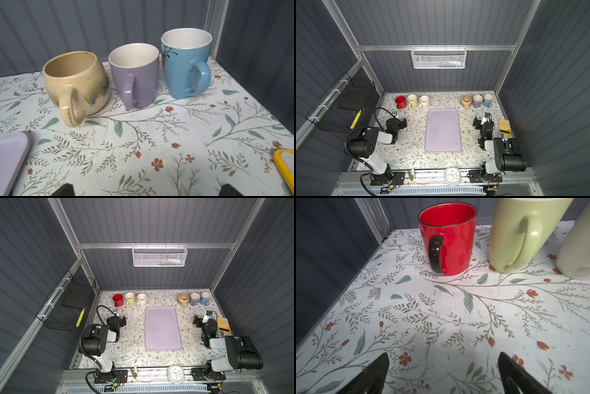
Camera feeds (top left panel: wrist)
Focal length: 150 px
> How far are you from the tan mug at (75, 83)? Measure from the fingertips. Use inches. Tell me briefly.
About 7.0in straight-line.
